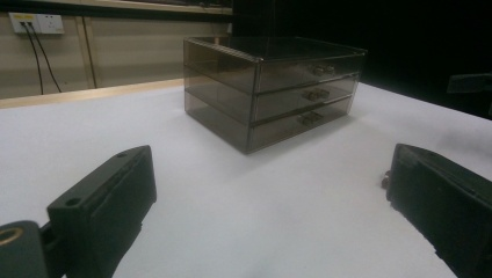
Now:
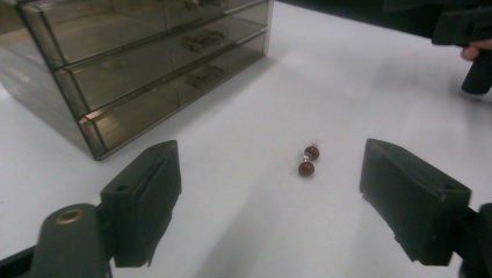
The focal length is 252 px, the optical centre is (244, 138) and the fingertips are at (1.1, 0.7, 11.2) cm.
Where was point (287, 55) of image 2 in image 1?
[364, 116]
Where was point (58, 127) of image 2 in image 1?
[222, 132]
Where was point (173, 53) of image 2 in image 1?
[296, 99]
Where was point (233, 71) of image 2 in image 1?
[326, 119]
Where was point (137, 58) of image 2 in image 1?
[280, 97]
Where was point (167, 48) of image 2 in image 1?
[294, 95]
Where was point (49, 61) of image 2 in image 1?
[254, 88]
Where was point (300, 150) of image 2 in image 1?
[382, 173]
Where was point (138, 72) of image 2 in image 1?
[278, 105]
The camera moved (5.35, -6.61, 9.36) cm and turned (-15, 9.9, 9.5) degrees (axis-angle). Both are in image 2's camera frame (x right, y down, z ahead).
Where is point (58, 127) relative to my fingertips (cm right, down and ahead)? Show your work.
In image 1: (222, 132)
Lens distortion: small
Corrected for the turn = (222, 132) rotated by (15, -9.9, -9.5) degrees = (169, 71)
Disparity in x = 169 - 58 = 111 px
Pixels from centre = 169 - 244 = -75 px
Depth = (focal length * move right - pixels from centre * move ahead) / disparity = (252 * 5.35 - (-75) * 9.36) / 111 = (1348.2 - (-702)) / 111 = 2050.2 / 111 = 18.5 cm
Right of the camera = (x - centre x) * depth / focal length = (58 - 244) * 18.5 / 252 = -13.7 cm
Down from the camera = (y - centre y) * depth / focal length = (127 - 138) * 18.5 / 252 = -0.8 cm
Offset = (right, down, depth) - fingertips = (-13.7, -0.8, 18.5) - (1.1, 0.7, 11.2) = (-14.8, -1.5, 7.3) cm
Between the fingers? no
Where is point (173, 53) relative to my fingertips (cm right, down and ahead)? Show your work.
In image 1: (296, 99)
Lens distortion: small
Corrected for the turn = (296, 99) rotated by (15, -9.9, -9.5) degrees = (241, 23)
Disparity in x = 241 - 173 = 68 px
Pixels from centre = 241 - 244 = -3 px
Depth = (focal length * move right - pixels from centre * move ahead) / disparity = (252 * 5.35 - (-3) * 9.36) / 68 = (1348.2 - (-28.08)) / 68 = 1376.28 / 68 = 20.2 cm
Right of the camera = (x - centre x) * depth / focal length = (173 - 244) * 20.2 / 252 = -5.7 cm
Down from the camera = (y - centre y) * depth / focal length = (53 - 138) * 20.2 / 252 = -6.8 cm
Offset = (right, down, depth) - fingertips = (-5.7, -6.8, 20.2) - (1.1, 0.7, 11.2) = (-6.8, -7.5, 9.0) cm
Between the fingers? no
